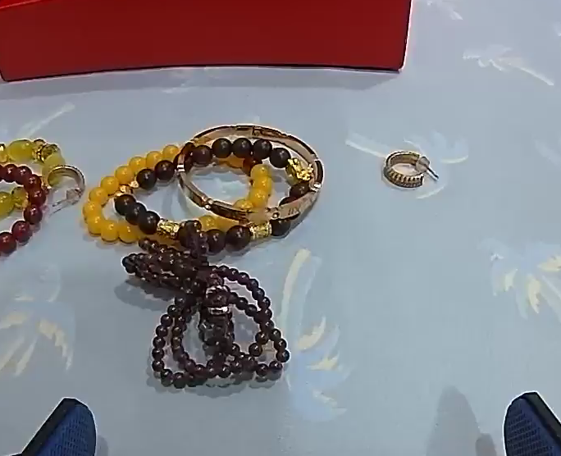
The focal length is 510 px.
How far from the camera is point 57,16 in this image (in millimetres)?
246

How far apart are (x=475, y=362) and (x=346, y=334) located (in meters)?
0.039

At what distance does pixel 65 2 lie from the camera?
239 millimetres

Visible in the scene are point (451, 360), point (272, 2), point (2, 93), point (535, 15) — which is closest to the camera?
point (451, 360)

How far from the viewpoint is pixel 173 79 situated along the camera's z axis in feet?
0.842

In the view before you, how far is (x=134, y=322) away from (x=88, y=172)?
0.278 feet

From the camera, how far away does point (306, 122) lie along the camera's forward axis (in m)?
0.223

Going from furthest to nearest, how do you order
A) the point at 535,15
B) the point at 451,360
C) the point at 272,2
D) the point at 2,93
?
the point at 535,15, the point at 2,93, the point at 272,2, the point at 451,360

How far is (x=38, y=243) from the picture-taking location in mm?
179

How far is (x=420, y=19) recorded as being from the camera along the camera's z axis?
309mm

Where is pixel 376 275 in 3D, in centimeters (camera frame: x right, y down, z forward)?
(3.1, 1.5, 16.1)

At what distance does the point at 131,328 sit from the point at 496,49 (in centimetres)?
26.1

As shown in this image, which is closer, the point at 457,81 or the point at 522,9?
the point at 457,81

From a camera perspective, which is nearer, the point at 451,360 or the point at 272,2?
the point at 451,360

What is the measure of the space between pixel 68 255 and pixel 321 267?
0.091 metres

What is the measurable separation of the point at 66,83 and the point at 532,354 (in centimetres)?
26.7

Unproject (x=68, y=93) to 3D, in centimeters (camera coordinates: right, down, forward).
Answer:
(-11.7, -7.6, 25.8)

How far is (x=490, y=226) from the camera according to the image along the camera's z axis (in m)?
0.174

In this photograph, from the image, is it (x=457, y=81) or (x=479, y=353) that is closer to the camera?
(x=479, y=353)

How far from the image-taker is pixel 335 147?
0.688ft

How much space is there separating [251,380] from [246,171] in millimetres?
92

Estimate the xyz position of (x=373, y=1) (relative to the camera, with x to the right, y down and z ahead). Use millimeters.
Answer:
(44, -112, 229)

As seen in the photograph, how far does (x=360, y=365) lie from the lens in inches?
5.45
